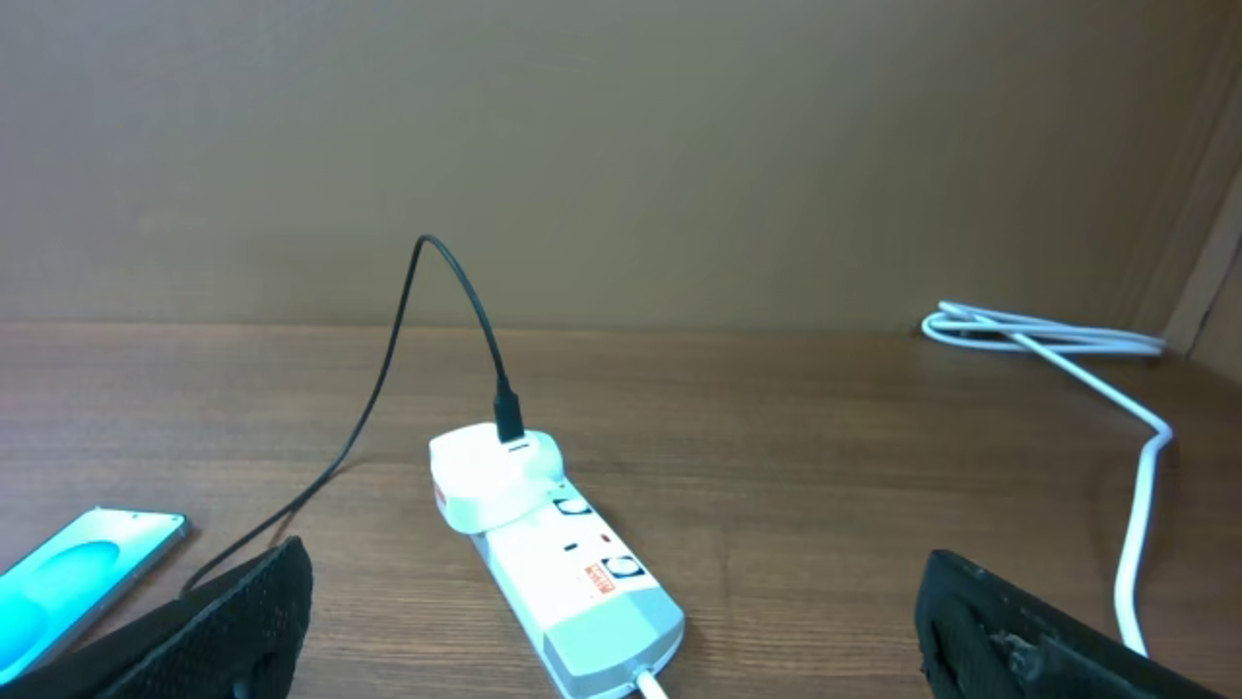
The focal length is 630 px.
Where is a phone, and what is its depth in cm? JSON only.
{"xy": [63, 585], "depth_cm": 32.1}
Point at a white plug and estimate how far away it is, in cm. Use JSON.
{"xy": [497, 476], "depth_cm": 33.2}
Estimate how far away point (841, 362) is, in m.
0.579
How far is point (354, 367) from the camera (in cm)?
56.4
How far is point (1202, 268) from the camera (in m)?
0.591
